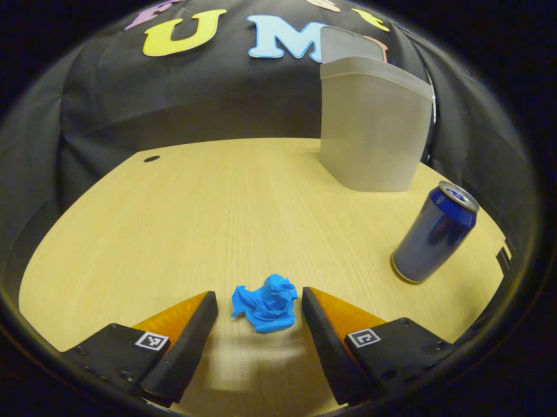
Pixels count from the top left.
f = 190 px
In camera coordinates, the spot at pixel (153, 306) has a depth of 12.9 cm.
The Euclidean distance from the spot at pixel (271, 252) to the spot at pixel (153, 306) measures 15.0 cm.
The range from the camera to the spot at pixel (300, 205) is 29.5 cm.
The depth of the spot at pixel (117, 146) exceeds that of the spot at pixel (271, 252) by 31.6 cm.
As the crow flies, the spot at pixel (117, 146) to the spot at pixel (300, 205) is 80.6 cm.
